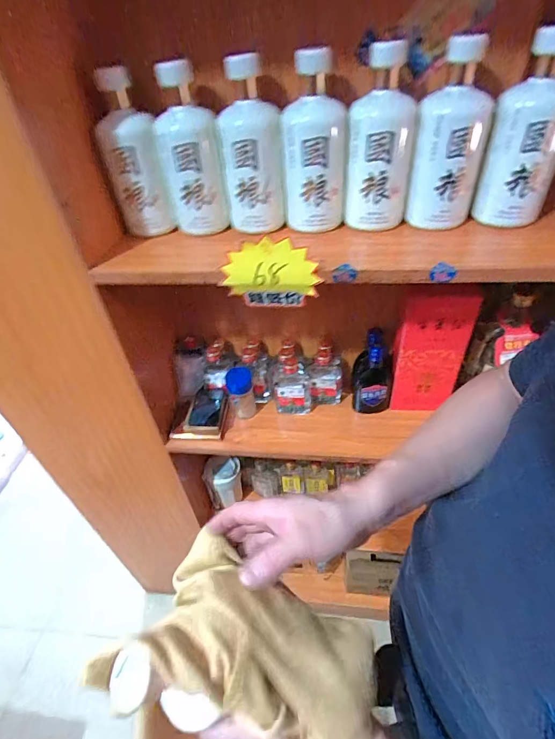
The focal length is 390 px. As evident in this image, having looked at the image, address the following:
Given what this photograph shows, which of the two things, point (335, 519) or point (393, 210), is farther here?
point (393, 210)

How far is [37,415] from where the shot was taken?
0.755m

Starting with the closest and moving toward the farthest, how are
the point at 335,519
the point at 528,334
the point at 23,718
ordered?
the point at 335,519 → the point at 528,334 → the point at 23,718

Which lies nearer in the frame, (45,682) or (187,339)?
(187,339)

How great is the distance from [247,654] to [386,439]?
502 mm

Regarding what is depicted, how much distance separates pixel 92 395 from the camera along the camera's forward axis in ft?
2.401

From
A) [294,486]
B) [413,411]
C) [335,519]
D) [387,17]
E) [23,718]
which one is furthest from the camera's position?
[23,718]

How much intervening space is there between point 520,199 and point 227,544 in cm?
53.1

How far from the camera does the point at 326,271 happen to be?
1.526ft

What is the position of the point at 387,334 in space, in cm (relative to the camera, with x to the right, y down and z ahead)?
(19.9, -6.3, 70.8)

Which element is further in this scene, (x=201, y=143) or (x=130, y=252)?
(x=130, y=252)

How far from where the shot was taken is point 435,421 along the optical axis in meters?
0.411

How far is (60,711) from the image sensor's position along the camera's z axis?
119.3 centimetres

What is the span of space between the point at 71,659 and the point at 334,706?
1.421 m

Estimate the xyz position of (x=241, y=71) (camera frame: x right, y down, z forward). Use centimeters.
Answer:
(-4.7, -39.3, 51.3)

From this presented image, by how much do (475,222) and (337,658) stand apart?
0.527m

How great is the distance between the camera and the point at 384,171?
18.92 inches

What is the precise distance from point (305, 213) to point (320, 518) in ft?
1.276

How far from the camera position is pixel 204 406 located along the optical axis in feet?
2.481

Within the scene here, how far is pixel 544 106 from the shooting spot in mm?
429

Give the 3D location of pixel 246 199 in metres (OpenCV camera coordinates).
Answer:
(-0.042, -0.229, 0.524)

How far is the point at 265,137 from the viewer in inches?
18.87

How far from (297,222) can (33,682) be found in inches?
61.28
